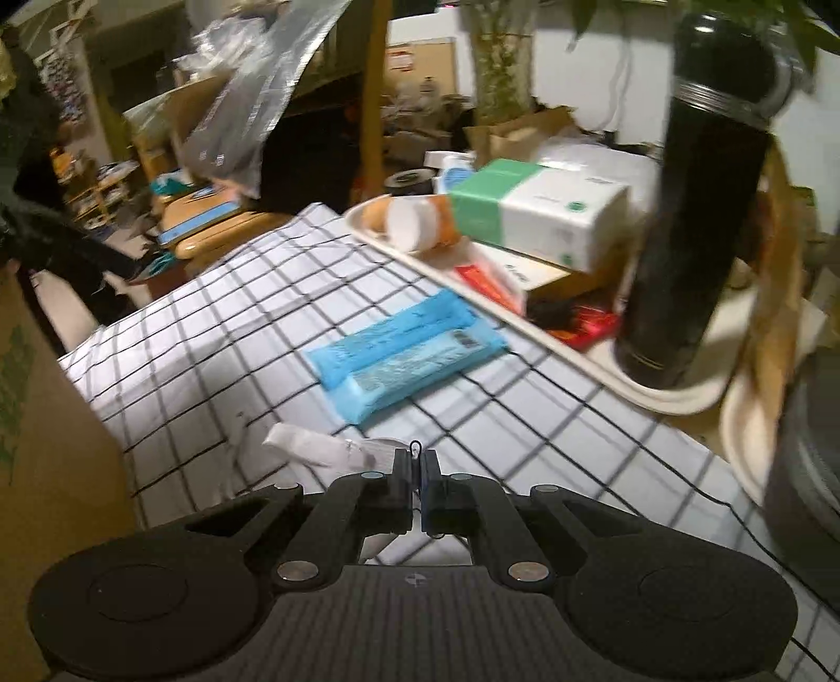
Operator: Please estimate the real-world length of the blue soft pack @ [400, 358], taking its longest visible dimension.
Robot: 12.7 centimeters.
Operator: how far apart the tray @ [707, 377] and the blue soft pack @ [400, 358]
Robot: 22.6 centimeters.
